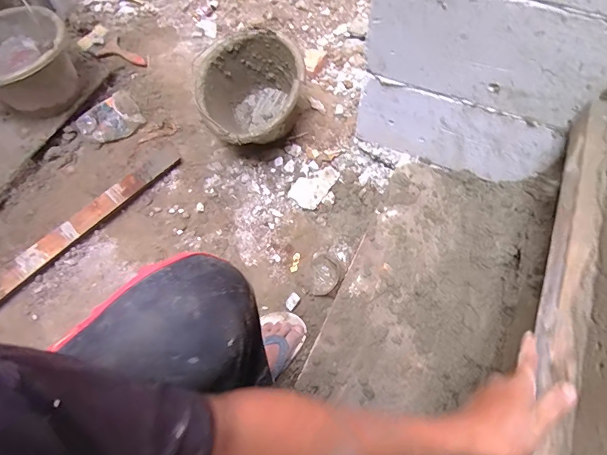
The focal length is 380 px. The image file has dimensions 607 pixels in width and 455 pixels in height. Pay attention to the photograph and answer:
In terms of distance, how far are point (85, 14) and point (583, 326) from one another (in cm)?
136.7

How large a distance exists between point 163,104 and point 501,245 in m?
0.879

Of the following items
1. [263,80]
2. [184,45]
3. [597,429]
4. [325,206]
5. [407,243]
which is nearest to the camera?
[597,429]

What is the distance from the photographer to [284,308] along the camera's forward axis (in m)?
0.797

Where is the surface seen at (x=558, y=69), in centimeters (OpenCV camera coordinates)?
(39.6, -24.5, 59.4)

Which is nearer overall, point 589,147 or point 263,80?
point 589,147

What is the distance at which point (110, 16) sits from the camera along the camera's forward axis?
111.4 centimetres

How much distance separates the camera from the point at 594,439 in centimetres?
35.5

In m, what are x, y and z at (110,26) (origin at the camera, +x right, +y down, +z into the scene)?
(-0.553, -0.577, 1.097)

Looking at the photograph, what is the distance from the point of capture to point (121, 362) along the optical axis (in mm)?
295

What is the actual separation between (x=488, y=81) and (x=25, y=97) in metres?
0.966

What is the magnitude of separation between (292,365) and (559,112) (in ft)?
2.161

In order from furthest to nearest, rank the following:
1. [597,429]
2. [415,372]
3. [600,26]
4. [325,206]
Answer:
[325,206] > [415,372] > [600,26] > [597,429]

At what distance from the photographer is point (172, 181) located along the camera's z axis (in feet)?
3.052

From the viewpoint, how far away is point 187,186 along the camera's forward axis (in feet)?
3.032

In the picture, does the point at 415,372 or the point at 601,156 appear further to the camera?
the point at 415,372

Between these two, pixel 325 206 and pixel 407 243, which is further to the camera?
pixel 325 206

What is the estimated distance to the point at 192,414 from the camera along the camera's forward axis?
283 mm

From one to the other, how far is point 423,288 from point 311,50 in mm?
735

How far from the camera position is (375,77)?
75.0 cm

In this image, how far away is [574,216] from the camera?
1.649 feet

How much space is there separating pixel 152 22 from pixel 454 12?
91.2 cm

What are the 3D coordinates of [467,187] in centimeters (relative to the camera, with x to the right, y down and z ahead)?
(36.2, -8.8, 84.5)
